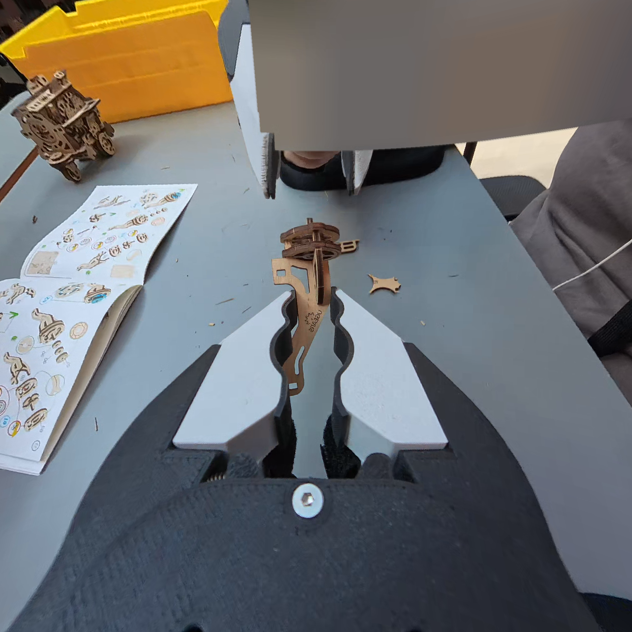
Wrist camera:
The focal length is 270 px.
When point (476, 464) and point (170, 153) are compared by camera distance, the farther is point (170, 153).
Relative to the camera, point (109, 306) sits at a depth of 8.6 inches.
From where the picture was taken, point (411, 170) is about 10.9 inches away.
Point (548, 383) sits 6.6 inches from the camera.
